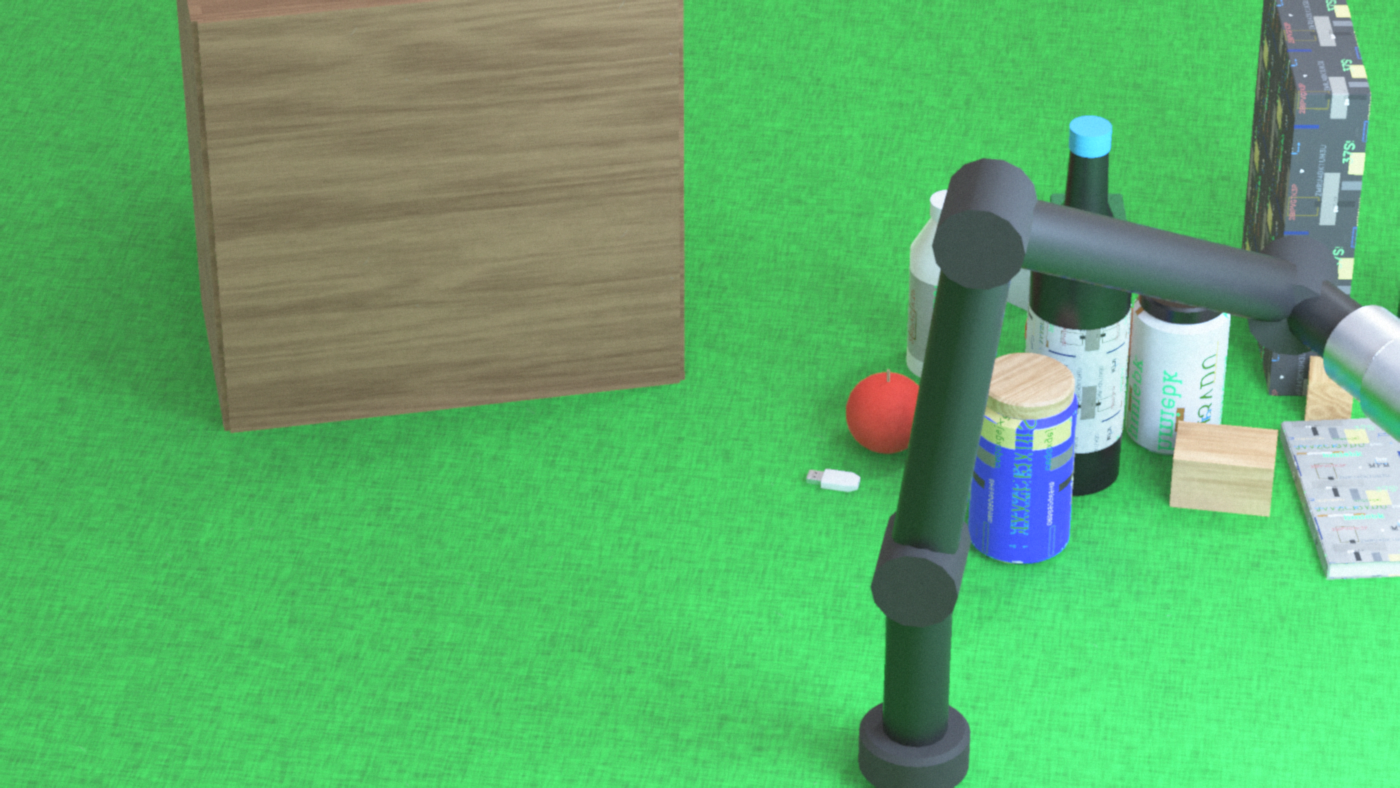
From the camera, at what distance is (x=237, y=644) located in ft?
9.50

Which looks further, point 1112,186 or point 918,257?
point 1112,186

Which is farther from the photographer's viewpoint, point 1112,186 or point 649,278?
point 1112,186

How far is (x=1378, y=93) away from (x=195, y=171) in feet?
3.54

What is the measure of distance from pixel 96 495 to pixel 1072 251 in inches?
33.97

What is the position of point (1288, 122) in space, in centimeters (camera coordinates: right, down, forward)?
(44.5, -20.5, 304.9)

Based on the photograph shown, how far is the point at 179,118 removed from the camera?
3512 millimetres

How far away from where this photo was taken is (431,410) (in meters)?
3.14

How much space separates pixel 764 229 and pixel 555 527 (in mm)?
451

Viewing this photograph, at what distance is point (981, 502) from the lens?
295.3 centimetres

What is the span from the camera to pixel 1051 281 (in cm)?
294.7

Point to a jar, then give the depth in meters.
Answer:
(1174, 370), 3.037 meters

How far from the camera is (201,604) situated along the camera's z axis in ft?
9.62

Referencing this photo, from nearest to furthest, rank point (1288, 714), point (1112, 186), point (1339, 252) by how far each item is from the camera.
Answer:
point (1288, 714), point (1339, 252), point (1112, 186)

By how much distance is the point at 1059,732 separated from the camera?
2.81 metres

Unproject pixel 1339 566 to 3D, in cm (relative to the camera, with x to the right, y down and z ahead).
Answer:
(46.8, 12.6, 295.4)

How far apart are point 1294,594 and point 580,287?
0.59 m

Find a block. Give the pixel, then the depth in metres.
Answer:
[1223,468], 3.006 metres

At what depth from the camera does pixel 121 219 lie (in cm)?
337.4
